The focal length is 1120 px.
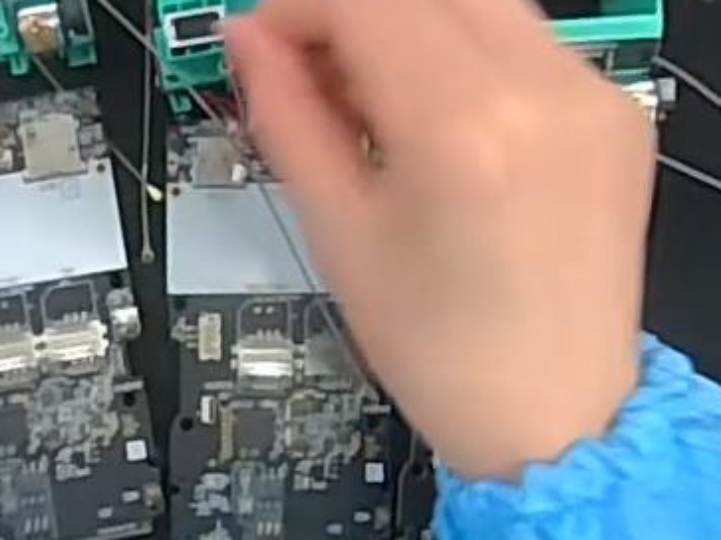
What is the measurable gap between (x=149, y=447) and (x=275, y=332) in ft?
0.165

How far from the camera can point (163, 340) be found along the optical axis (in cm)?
32.7

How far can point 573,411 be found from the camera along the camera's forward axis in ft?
0.798

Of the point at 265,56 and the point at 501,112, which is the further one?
the point at 265,56

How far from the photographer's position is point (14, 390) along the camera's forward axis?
12.58 inches

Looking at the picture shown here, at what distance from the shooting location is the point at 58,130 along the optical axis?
31.8 centimetres

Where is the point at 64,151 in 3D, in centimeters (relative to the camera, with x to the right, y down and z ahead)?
(-8.7, -3.5, 31.9)

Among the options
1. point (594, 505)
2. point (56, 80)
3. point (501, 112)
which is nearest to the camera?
point (501, 112)

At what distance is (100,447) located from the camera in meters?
0.326

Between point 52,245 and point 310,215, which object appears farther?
point 52,245

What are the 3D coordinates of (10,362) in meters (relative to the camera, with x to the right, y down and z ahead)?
(-0.102, 0.027, 0.319)

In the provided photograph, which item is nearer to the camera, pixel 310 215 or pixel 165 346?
pixel 310 215

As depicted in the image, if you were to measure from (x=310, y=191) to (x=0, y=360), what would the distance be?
121mm

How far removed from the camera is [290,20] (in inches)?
9.75

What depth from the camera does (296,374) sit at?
33.4 centimetres

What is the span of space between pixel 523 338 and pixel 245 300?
0.120m

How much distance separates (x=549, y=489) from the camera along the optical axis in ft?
0.790

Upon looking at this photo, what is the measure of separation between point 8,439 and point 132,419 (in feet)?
0.120

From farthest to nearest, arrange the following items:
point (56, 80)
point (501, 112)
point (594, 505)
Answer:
point (56, 80), point (594, 505), point (501, 112)

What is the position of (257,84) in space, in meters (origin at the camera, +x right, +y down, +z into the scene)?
(-0.024, -0.043, 0.258)

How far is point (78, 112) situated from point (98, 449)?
10.0cm

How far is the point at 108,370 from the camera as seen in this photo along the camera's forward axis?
325mm

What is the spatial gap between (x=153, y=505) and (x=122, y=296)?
62mm
